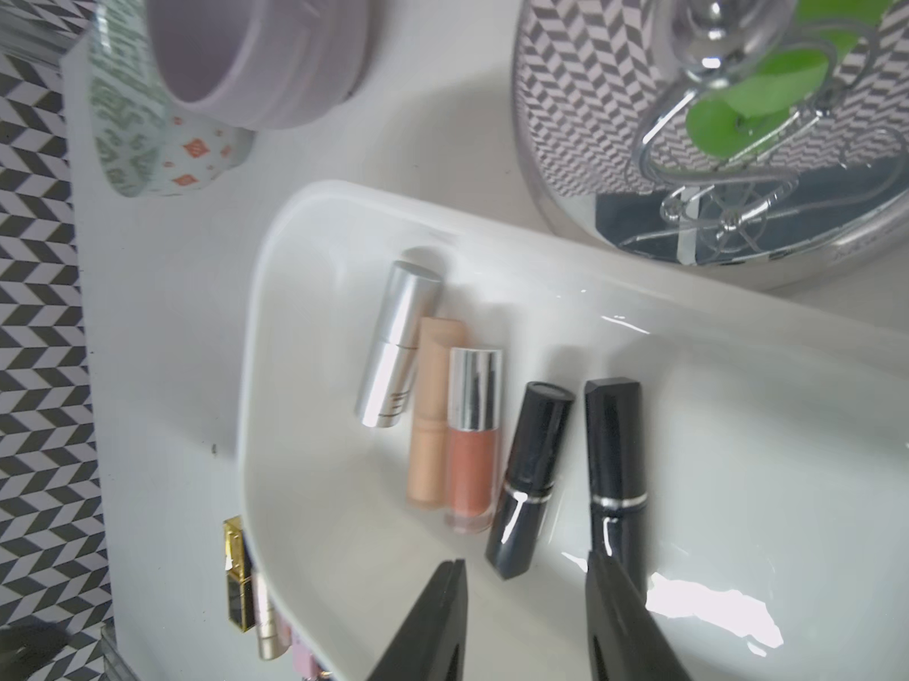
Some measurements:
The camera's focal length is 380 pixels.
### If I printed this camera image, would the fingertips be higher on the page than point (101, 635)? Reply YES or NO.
YES.

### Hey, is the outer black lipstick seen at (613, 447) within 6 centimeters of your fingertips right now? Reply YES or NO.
YES.

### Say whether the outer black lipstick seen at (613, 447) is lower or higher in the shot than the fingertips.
Higher.

